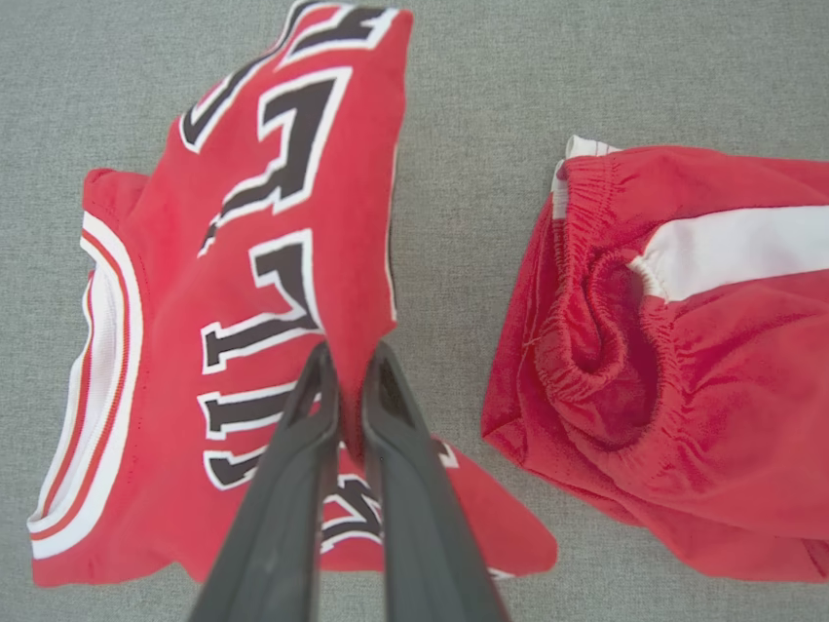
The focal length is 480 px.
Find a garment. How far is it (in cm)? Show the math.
Location: (695, 360)
Endpoints: (675, 554), (717, 152)
Apparent size = √((717 - 675)² + (554 - 152)²) = 404 px
Physical size ≈ 16.1 cm
Depth = focal length · physical size / apparent size = 480 · 16.1 / 404 = 19.1 cm
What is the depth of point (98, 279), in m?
0.221
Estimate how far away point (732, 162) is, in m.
0.187
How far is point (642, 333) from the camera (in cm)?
18.0
